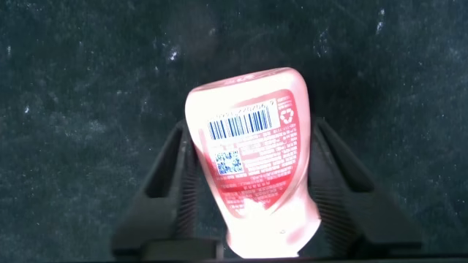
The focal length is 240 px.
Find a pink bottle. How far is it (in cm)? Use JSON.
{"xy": [247, 112], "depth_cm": 9.1}
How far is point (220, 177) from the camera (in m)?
0.10
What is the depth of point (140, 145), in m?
0.12
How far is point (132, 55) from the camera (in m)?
0.11
